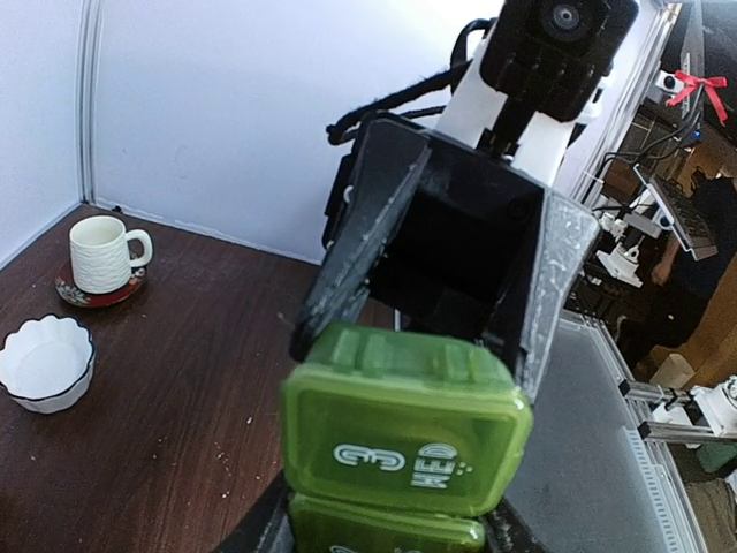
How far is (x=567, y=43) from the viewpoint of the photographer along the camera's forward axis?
85 millimetres

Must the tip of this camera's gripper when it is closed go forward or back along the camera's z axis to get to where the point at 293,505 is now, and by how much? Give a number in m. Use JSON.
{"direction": "back", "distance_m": 0.030}

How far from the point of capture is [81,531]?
0.25 meters

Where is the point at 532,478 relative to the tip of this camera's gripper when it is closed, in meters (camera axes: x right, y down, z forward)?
(0.215, 0.214, 0.378)

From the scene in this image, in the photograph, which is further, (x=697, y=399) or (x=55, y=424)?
(x=697, y=399)

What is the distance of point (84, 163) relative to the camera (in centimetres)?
65.8

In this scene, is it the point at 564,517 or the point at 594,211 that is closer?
the point at 564,517

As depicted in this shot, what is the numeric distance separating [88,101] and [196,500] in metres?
0.78

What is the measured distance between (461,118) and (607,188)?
0.72m

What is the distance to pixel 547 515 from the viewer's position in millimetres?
427

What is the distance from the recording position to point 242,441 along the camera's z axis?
40.8cm

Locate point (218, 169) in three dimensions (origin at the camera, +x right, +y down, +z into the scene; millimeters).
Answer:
(-317, -234, 698)

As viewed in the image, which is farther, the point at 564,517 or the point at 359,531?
the point at 564,517

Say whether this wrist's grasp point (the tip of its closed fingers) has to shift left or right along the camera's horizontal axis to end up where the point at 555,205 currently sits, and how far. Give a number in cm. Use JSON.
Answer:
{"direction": "right", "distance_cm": 5.4}

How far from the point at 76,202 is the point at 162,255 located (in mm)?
332

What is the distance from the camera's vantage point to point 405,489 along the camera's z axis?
6.1 cm

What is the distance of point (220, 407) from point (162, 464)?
0.348 ft

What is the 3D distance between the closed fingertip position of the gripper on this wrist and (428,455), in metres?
0.04

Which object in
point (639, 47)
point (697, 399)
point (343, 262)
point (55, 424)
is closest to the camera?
point (343, 262)

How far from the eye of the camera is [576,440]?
1.806 feet

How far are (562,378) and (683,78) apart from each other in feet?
1.84

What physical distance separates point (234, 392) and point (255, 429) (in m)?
0.06

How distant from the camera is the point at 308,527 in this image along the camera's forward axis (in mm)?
65

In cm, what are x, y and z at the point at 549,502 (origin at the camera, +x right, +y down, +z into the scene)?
(23.6, 29.5, 44.3)

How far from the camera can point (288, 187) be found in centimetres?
71.4

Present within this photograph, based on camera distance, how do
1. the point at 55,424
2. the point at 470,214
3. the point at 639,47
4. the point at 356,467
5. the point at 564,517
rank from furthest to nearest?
the point at 639,47
the point at 564,517
the point at 55,424
the point at 470,214
the point at 356,467

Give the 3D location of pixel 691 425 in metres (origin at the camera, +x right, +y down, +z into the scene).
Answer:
(0.697, 0.306, 0.634)
